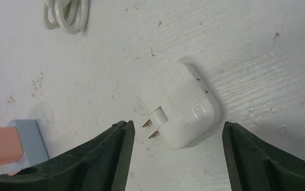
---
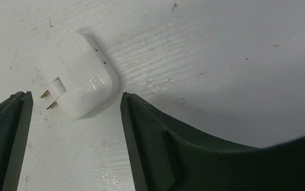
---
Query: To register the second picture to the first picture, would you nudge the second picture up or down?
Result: down
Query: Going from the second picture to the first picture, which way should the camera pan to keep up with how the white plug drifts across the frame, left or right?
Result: right
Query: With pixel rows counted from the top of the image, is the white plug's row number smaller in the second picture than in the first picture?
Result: yes
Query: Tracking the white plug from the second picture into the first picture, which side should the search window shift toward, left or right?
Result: right
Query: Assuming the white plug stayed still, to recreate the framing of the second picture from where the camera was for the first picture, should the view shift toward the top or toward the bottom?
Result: toward the bottom
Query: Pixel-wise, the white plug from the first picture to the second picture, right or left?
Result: left
